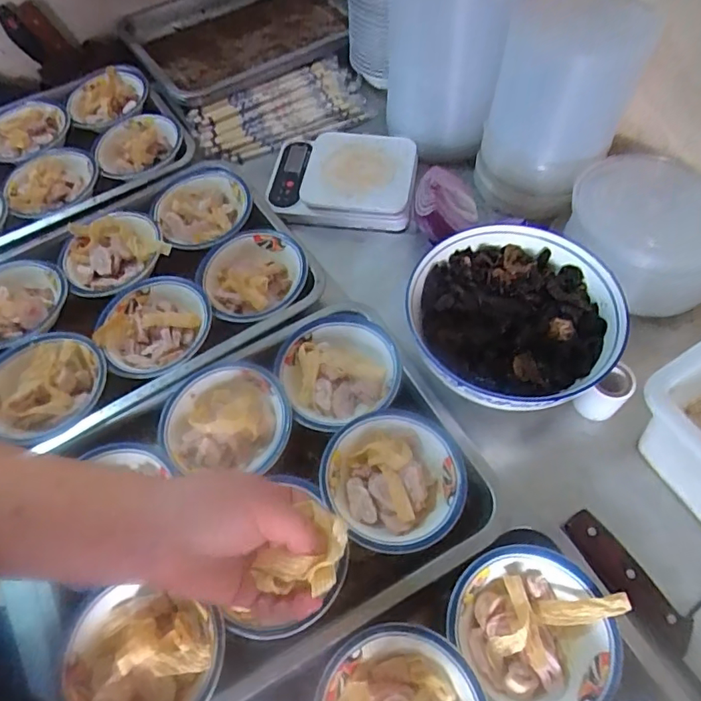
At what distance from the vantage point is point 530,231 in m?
0.554

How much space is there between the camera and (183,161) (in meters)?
0.699

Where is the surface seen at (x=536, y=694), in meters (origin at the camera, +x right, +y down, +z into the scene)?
(0.144, 0.267, 0.407)

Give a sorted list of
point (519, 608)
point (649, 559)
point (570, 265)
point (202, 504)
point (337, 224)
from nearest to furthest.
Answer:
1. point (202, 504)
2. point (519, 608)
3. point (649, 559)
4. point (570, 265)
5. point (337, 224)

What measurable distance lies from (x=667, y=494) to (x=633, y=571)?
0.310 feet

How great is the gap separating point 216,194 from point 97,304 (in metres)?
0.204

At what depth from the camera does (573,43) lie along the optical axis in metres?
0.504

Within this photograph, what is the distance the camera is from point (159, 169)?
0.696 m

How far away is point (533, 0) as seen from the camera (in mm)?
592

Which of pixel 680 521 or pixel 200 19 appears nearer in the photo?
pixel 680 521

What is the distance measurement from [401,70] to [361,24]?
0.302 ft

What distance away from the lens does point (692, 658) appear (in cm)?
42.8

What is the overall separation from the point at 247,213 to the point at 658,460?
515 mm

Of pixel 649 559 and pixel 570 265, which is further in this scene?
pixel 570 265

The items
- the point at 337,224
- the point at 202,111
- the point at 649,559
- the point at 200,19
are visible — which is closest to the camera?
the point at 649,559

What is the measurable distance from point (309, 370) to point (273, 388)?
4.7cm

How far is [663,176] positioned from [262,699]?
0.646 meters

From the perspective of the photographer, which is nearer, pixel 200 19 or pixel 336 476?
pixel 336 476

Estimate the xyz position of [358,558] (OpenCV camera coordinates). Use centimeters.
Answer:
(0.8, 18.9, 47.6)

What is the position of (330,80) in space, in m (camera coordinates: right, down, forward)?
(-0.030, -0.410, 0.798)

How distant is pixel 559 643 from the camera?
1.406 feet

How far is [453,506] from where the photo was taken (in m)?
0.464

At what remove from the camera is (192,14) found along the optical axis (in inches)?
35.55
